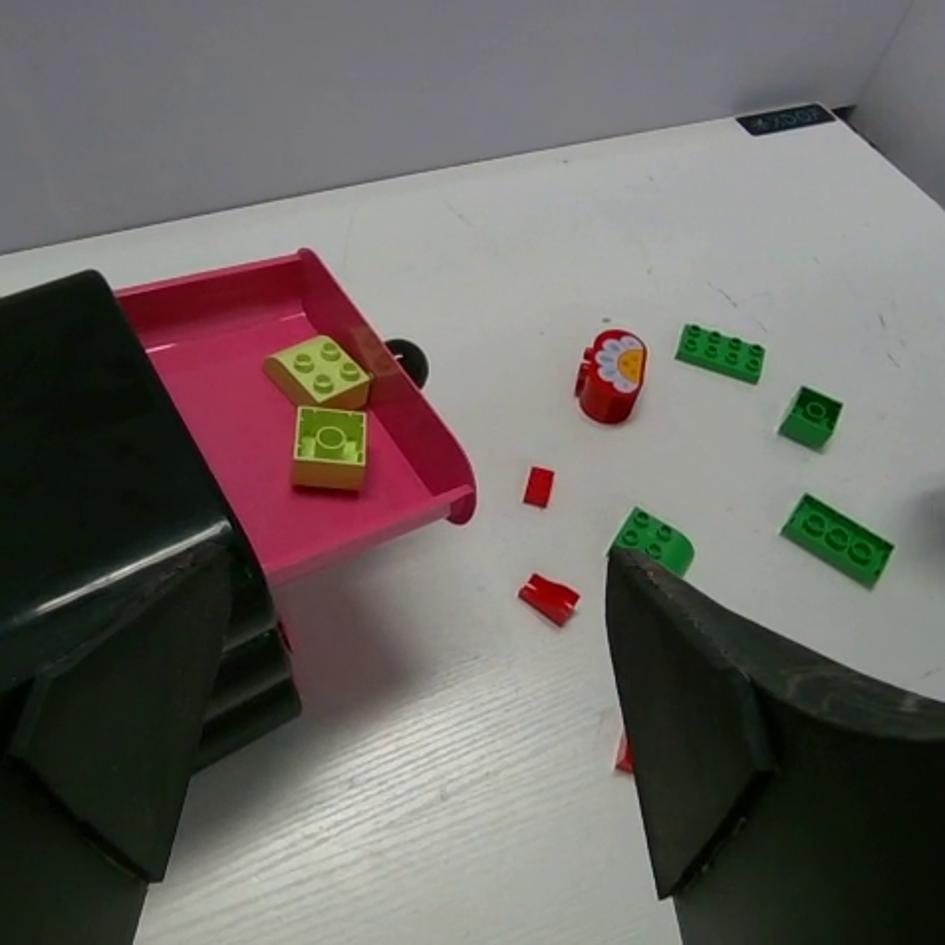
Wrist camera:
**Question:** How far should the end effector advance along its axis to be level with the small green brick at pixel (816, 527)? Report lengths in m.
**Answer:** approx. 0.216 meters

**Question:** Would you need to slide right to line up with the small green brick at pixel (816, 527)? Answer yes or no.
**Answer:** yes

